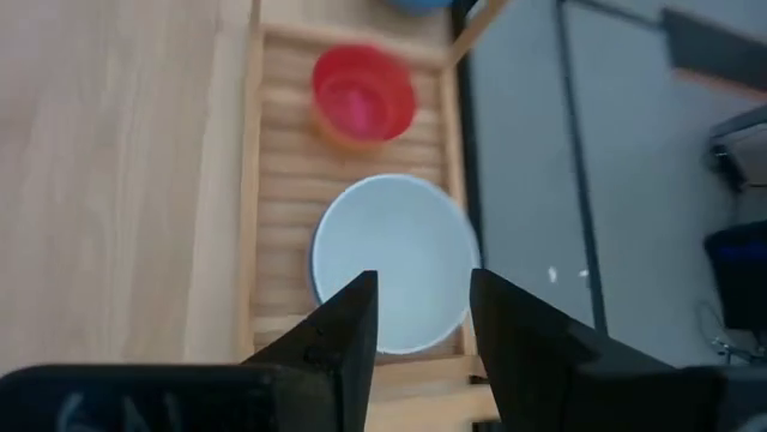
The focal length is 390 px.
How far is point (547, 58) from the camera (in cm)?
183.4
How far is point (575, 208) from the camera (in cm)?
169.0
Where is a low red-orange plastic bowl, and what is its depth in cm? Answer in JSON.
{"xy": [361, 77], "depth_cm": 45.3}
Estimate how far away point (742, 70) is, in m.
2.43
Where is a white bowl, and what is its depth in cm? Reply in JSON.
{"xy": [396, 229], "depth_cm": 34.0}
